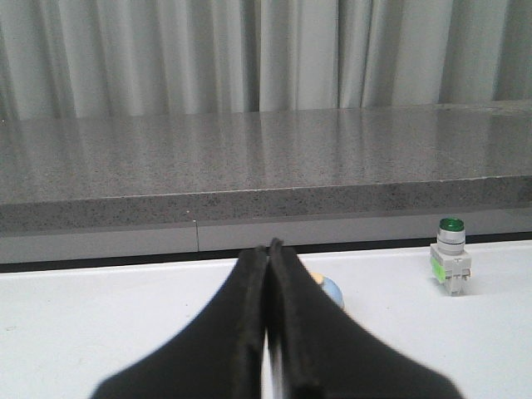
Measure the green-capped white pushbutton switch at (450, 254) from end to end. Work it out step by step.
Actual size: about 8.5 cm
Endpoints: (450, 218), (450, 295)
Apparent size = 295 - 218 = 77 px
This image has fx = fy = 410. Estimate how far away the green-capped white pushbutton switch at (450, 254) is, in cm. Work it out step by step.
Depth = focal length * actual size / apparent size = 410 * 8.5 / 77 = 45.3 cm
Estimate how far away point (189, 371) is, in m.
0.06
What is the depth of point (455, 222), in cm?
43.7
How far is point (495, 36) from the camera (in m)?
1.13
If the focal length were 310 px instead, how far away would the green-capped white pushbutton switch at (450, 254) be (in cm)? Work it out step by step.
Depth = focal length * actual size / apparent size = 310 * 8.5 / 77 = 34.2 cm
